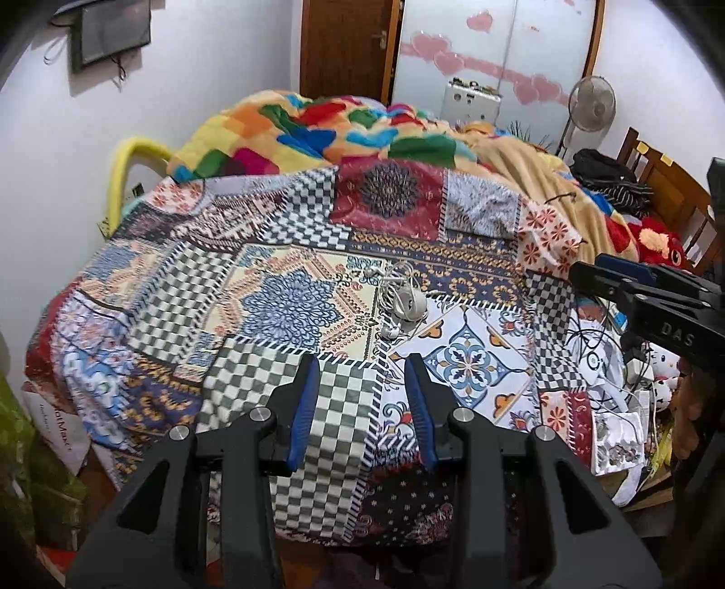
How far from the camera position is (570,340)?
442mm

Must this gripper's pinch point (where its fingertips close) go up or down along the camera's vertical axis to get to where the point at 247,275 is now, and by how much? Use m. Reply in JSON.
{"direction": "up", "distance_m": 0.060}

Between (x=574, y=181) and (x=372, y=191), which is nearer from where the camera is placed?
(x=372, y=191)

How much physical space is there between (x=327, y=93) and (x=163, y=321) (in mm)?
2765

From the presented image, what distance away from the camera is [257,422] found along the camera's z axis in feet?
0.248

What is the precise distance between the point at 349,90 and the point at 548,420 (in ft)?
9.394

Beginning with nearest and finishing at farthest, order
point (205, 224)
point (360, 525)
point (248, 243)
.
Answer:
point (360, 525)
point (248, 243)
point (205, 224)

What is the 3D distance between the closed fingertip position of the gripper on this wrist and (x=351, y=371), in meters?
0.182

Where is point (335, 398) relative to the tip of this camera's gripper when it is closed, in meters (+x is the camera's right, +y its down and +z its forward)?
(-0.030, 0.079, 0.151)

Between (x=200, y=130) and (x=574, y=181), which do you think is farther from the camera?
(x=574, y=181)

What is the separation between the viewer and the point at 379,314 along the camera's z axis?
1.172ft

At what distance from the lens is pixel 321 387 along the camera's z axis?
0.289m

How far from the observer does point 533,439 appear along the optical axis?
0.065m

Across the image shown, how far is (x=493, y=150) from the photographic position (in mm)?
629

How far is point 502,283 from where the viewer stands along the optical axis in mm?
409

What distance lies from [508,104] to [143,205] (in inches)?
89.70

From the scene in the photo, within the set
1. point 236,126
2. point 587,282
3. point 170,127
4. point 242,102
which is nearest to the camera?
point 587,282

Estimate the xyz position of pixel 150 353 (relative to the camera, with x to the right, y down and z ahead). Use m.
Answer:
(-0.289, 0.082, 0.289)

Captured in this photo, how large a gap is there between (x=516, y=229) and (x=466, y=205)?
11.1cm

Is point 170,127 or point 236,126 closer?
point 236,126

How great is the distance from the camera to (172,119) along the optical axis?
3.252 feet

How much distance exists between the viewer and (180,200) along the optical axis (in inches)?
22.38

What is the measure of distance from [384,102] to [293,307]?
201.1cm

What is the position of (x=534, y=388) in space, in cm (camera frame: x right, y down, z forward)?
(22.1, 12.3, 29.5)

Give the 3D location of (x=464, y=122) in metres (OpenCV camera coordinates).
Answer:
(0.637, -1.075, 1.441)

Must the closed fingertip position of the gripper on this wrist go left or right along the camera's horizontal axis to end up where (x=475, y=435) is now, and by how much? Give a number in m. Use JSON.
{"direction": "right", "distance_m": 0.033}

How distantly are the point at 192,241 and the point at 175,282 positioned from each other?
0.090 meters
